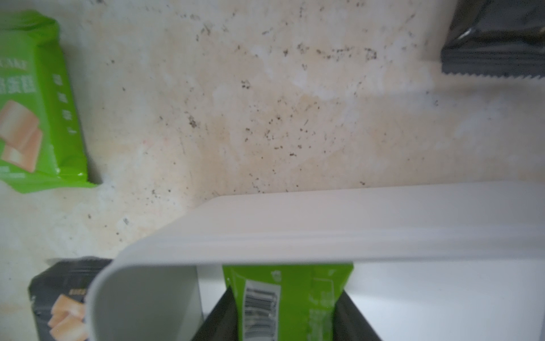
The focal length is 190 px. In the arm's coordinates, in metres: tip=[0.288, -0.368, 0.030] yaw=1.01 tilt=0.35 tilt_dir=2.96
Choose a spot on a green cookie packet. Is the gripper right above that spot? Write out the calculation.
Green cookie packet: at (295, 280)
Where the gripper would land: (275, 283)
Error right in the image ≈ 0.010 m
Error up in the image ≈ 0.019 m
Image right, in the arm's axes = (cos(yaw), sin(yaw)) = (cos(1.01), sin(1.01)) = (0.532, 0.847)
Image up, in the arm's axes = (-sin(yaw), cos(yaw)) = (-0.847, 0.532)
Move = error right × image right + error up × image up = 0.010 × (0.532, 0.847) + 0.019 × (-0.847, 0.532) = (-0.011, 0.019) m
Goal = tip + move = (0.288, -0.368) + (-0.011, 0.019) = (0.277, -0.349) m
Distance to move = √((-0.011)² + 0.019²) = 0.022 m
Lined up (within 0.02 m)? 0.022 ≥ 0.02, so no
